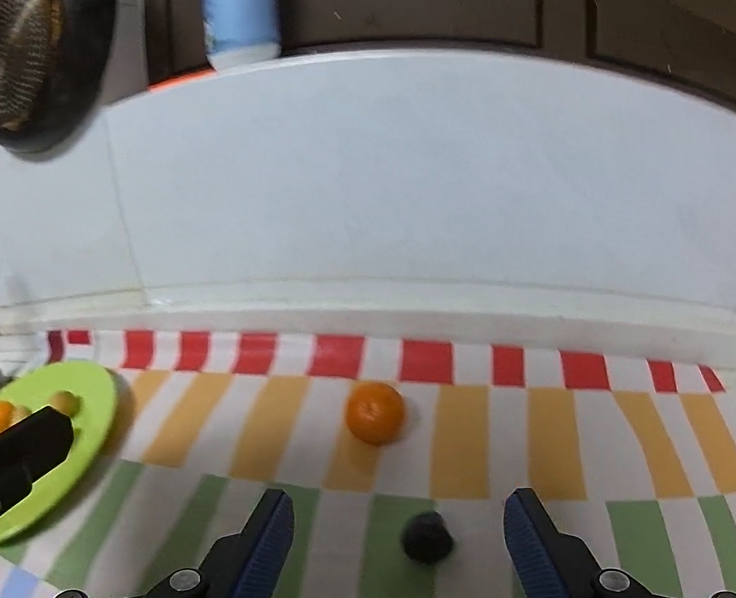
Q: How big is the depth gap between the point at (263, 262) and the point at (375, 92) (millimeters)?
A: The gap is 78 mm.
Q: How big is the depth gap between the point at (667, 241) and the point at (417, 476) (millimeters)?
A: The gap is 50 mm.
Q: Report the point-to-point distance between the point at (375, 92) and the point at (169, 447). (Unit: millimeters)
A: ~296 mm
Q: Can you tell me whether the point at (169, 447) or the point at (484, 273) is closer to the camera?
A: The point at (169, 447) is closer to the camera.
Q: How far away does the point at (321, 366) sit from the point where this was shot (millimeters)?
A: That's 351 mm.
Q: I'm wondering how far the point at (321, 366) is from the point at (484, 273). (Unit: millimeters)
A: Roughly 154 mm.
